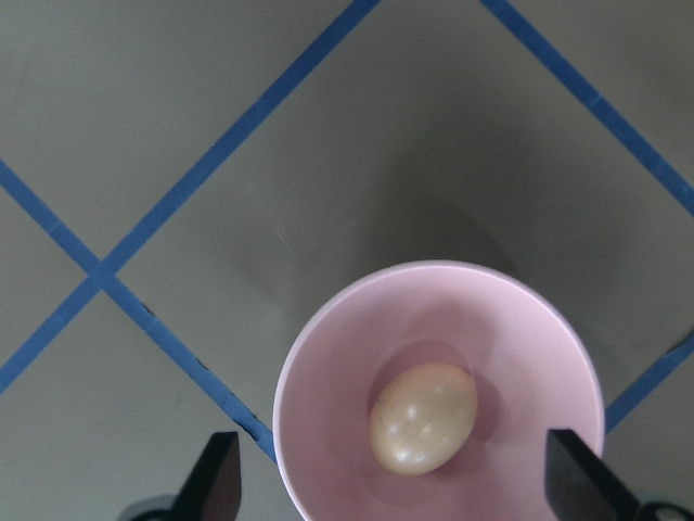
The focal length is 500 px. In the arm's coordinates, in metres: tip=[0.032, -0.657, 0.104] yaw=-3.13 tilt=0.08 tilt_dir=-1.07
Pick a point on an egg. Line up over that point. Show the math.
Egg: pixel (423, 415)
Spot straight below the gripper: (381, 369)
Offset right in the picture ≈ 0.018 m
Offset up in the picture ≈ -0.014 m
Picture right, in the arm's axes = (cos(yaw), sin(yaw)) = (cos(-3.13), sin(-3.13)) = (-1.000, -0.012)
Picture up, in the arm's axes = (-sin(yaw), cos(yaw)) = (0.012, -1.000)
Move = offset right × picture right + offset up × picture up = 0.018 × (-1.000, -0.012) + (-0.014) × (0.012, -1.000) = (-0.018, 0.014) m
Target = tip + move = (0.032, -0.657) + (-0.018, 0.014) = (0.014, -0.643) m
Distance to move = √((-0.018)² + 0.014²) = 0.023 m
Lined up already (within 0.02 m)? 0.023 ≥ 0.02, so no
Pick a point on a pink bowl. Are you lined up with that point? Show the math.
Pink bowl: pixel (466, 315)
Spot straight below the gripper: (381, 369)
Offset right in the picture ≈ 0.040 m
Offset up in the picture ≈ 0.029 m
Picture right, in the arm's axes = (cos(yaw), sin(yaw)) = (cos(-3.13), sin(-3.13)) = (-1.000, -0.012)
Picture up, in the arm's axes = (-sin(yaw), cos(yaw)) = (0.012, -1.000)
Move = offset right × picture right + offset up × picture up = 0.040 × (-1.000, -0.012) + 0.029 × (0.012, -1.000) = (-0.040, -0.029) m
Target = tip + move = (0.032, -0.657) + (-0.040, -0.029) = (-0.008, -0.686) m
Distance to move = √((-0.040)² + (-0.029)²) = 0.049 m
Lined up (within 0.02 m)? 0.049 ≥ 0.02, so no
